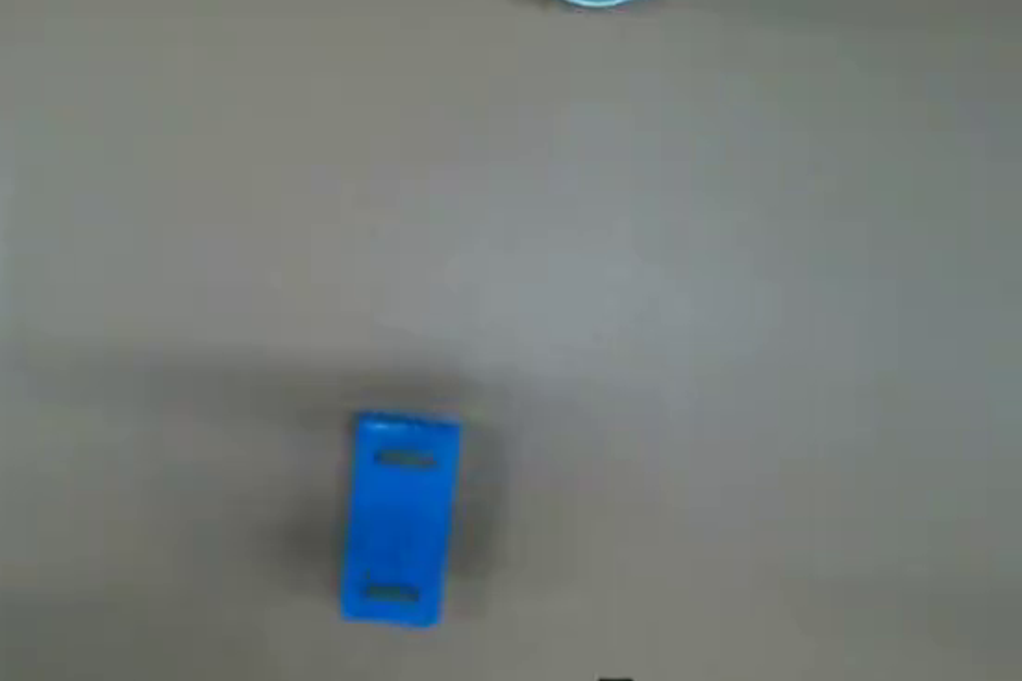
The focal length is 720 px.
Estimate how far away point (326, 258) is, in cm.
38.4
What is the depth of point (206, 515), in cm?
40.5
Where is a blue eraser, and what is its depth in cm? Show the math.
Pixel: (406, 454)
Edge pixels: (391, 622), (409, 418)
Size in the image = sqrt((409 - 391)^2 + (622 - 418)^2) = 205 px
Real size ≈ 10.8 cm
Distance = focal length * real size / size in the image = 720 * 10.8 / 205 = 37.9 cm
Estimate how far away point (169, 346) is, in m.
0.394
